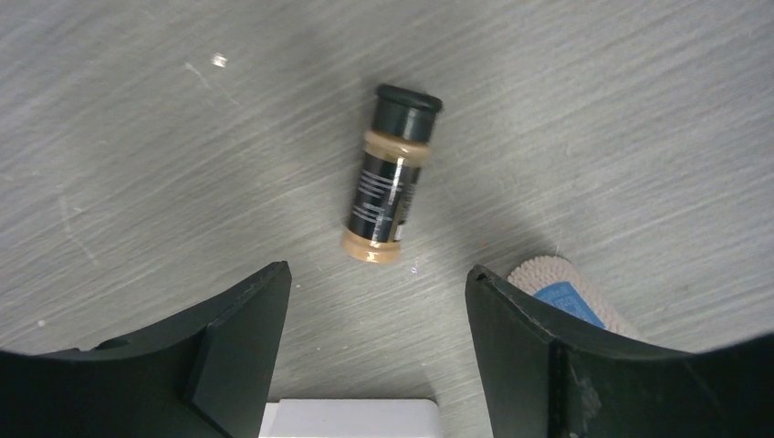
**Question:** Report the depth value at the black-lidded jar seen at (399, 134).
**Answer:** Roughly 22.2 centimeters.

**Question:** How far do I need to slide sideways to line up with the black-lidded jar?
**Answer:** Right 1.3 centimeters.

